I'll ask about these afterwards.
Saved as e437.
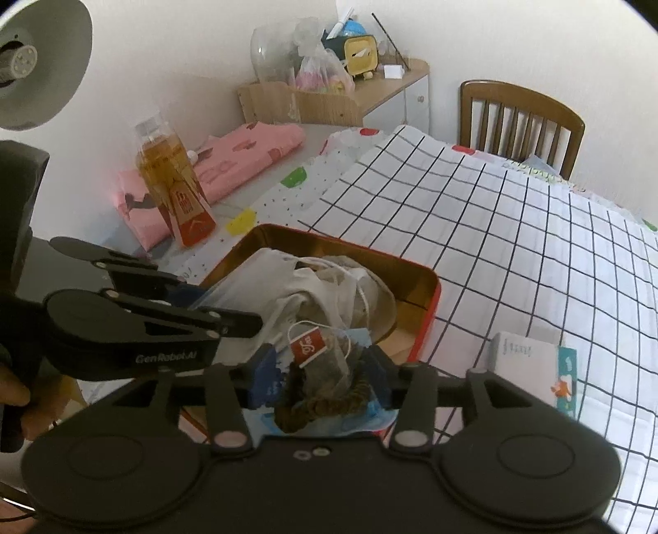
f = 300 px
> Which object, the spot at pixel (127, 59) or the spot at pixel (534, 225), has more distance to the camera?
The spot at pixel (127, 59)
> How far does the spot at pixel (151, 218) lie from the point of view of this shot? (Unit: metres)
0.427 m
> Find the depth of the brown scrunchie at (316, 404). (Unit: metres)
0.163 m
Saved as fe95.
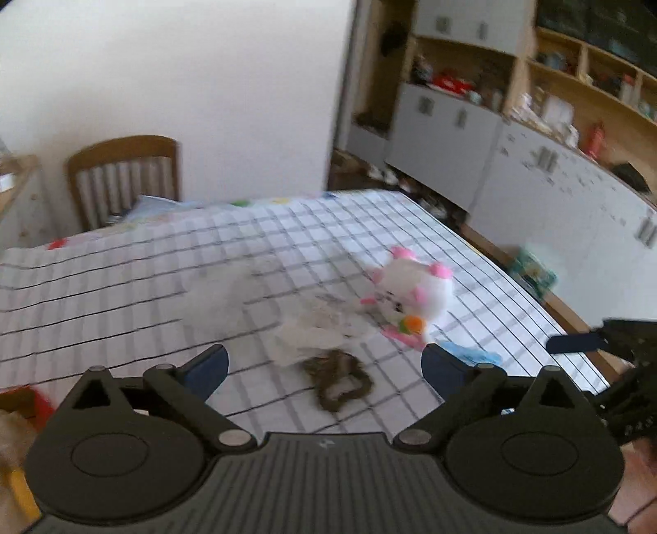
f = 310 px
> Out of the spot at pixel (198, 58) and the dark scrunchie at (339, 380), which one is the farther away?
The spot at pixel (198, 58)
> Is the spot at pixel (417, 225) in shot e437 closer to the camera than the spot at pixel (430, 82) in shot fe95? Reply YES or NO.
YES
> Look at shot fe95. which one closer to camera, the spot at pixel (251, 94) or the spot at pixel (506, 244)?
The spot at pixel (251, 94)
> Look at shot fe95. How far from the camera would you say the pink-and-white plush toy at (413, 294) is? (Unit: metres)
0.343 m
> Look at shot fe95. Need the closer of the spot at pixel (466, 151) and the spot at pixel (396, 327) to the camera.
The spot at pixel (396, 327)
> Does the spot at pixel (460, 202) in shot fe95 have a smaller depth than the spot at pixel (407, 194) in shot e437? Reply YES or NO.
NO
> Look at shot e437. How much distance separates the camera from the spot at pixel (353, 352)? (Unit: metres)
0.178 m
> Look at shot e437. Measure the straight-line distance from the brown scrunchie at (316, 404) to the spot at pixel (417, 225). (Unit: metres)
0.261 m
